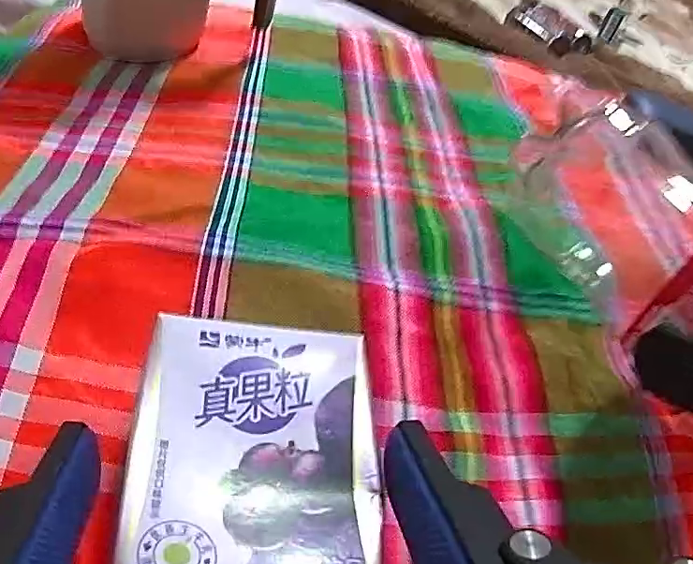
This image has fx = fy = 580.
**From where this photo was taken, how far away is the small purple-and-white milk carton at [253, 486]? In inches, please. No need to be exact. Say it as you would aloud.**
four inches

**From where this photo was taken, how far away is the surface at [342, 490]? In inches, please. No need to be exact. Say it as you would aloud.**
four inches

**From where this photo was taken, how far away is the surface at [201, 376]? In inches, please. No need to be exact. Say it as you would aloud.**
five inches

**From where this photo was taken, how far away is the surface at [341, 432]? In inches, please. No need to be exact. Say it as you would aloud.**
five inches

**From where this photo was taken, how far away is the surface at [159, 123]? In inches, please. No need to be exact. Say it as you would aloud.**
nine inches

**From where this photo was taken, how far away is the surface at [238, 50]? In inches, please. No need to be exact. Say it as you would aloud.**
twelve inches

